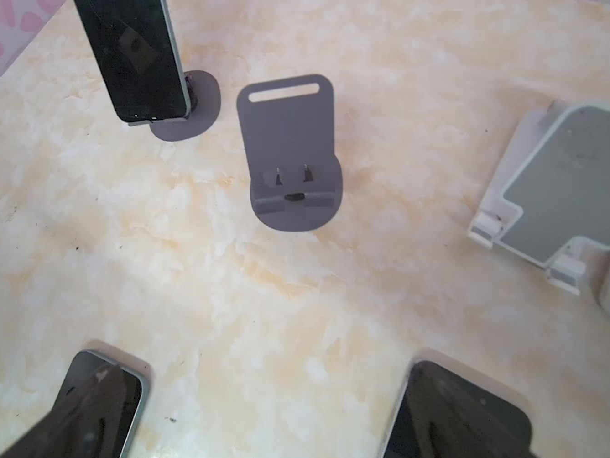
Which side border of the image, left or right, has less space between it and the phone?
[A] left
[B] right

[A]

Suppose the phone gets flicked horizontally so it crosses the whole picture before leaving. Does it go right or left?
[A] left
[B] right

[B]

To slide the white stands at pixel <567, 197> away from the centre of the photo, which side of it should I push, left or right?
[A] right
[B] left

[B]

